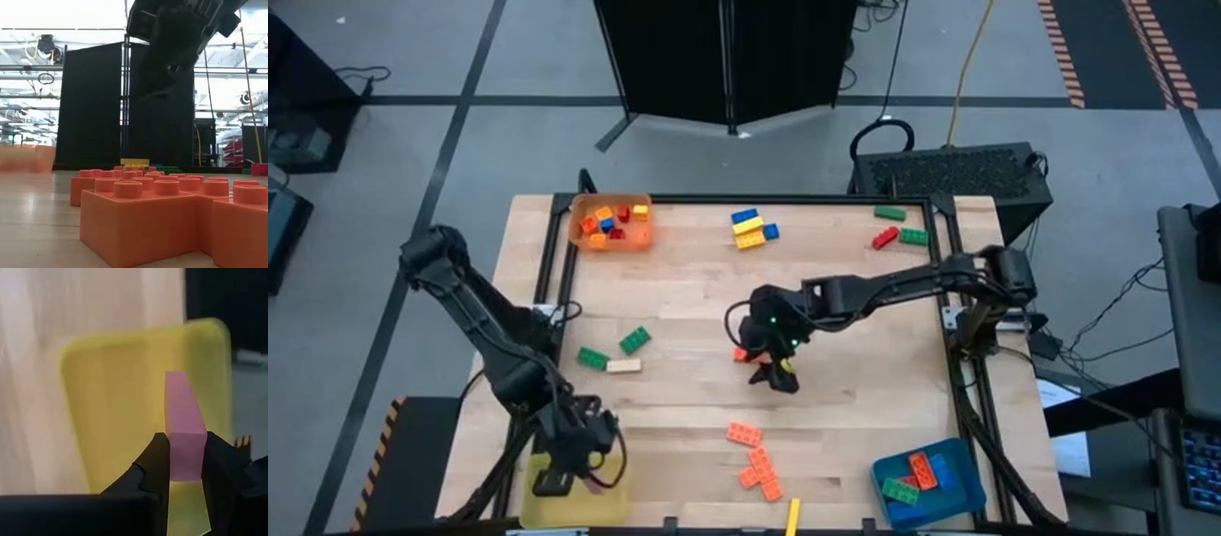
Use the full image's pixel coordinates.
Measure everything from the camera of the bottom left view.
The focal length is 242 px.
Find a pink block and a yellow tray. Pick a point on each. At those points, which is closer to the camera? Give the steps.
Pink block: at (184, 426), depth ≈ 9.6 cm
Yellow tray: at (131, 402), depth ≈ 23.1 cm
Comparison: 9.6 < 23.1
Answer: pink block
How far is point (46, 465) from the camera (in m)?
0.206
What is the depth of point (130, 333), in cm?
21.6
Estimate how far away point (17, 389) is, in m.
0.183
